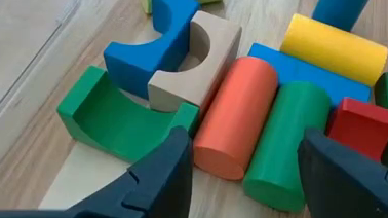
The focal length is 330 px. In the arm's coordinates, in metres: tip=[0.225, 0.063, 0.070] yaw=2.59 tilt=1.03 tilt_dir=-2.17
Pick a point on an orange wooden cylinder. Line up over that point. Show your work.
Orange wooden cylinder: pixel (236, 113)
Spot straight below the gripper: (225, 210)
Offset right in the picture ≈ 0.003 m
Offset up in the picture ≈ 0.036 m
Picture right, in the arm's axes = (cos(yaw), sin(yaw)) = (cos(2.59), sin(2.59)) = (-0.852, 0.524)
Picture up, in the arm's axes = (-sin(yaw), cos(yaw)) = (-0.524, -0.852)
Move = offset right * picture right + offset up * picture up = 0.003 * (-0.852, 0.524) + 0.036 * (-0.524, -0.852) = (-0.021, -0.029) m
New position = tip + move = (0.225, 0.063) + (-0.021, -0.029) = (0.204, 0.034) m
Distance to move = sqrt((-0.021)^2 + (-0.029)^2) = 0.036 m
Lined up already (within 0.02 m)? 0.036 >= 0.02, so no
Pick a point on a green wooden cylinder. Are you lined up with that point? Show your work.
Green wooden cylinder: pixel (285, 141)
Spot straight below the gripper: (225, 210)
Offset right in the picture ≈ 0.025 m
Offset up in the picture ≈ 0.024 m
Picture right, in the arm's axes = (cos(yaw), sin(yaw)) = (cos(2.59), sin(2.59)) = (-0.852, 0.524)
Picture up, in the arm's axes = (-sin(yaw), cos(yaw)) = (-0.524, -0.852)
Move = offset right * picture right + offset up * picture up = 0.025 * (-0.852, 0.524) + 0.024 * (-0.524, -0.852) = (-0.034, -0.007) m
New position = tip + move = (0.225, 0.063) + (-0.034, -0.007) = (0.191, 0.056) m
Distance to move = sqrt((-0.034)^2 + (-0.007)^2) = 0.035 m
Lined up (within 0.02 m)? 0.035 >= 0.02, so no
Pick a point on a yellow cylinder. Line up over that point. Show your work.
Yellow cylinder: pixel (335, 50)
Spot straight below the gripper: (225, 210)
Offset right in the picture ≈ 0.066 m
Offset up in the picture ≈ 0.090 m
Picture right, in the arm's axes = (cos(yaw), sin(yaw)) = (cos(2.59), sin(2.59)) = (-0.852, 0.524)
Picture up, in the arm's axes = (-sin(yaw), cos(yaw)) = (-0.524, -0.852)
Move = offset right * picture right + offset up * picture up = 0.066 * (-0.852, 0.524) + 0.090 * (-0.524, -0.852) = (-0.103, -0.042) m
New position = tip + move = (0.225, 0.063) + (-0.103, -0.042) = (0.122, 0.021) m
Distance to move = sqrt((-0.103)^2 + (-0.042)^2) = 0.111 m
Lined up already (within 0.02 m)? 0.111 >= 0.02, so no
